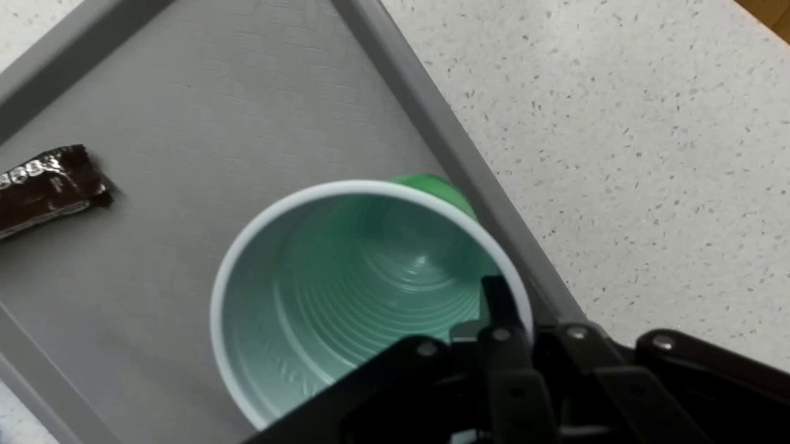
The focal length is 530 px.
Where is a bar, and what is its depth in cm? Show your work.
Pixel: (23, 192)
Endpoints: (10, 169), (30, 227)
Span in pixels = √((30 - 10)² + (227 - 169)²) = 61 px
True span ≈ 3.1 cm
Distance from the camera = focal length · true span / span in pixels = 530 · 3.1 / 61 = 26.9 cm
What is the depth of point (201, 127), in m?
0.289
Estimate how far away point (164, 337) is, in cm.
32.0
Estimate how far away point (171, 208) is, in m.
0.300
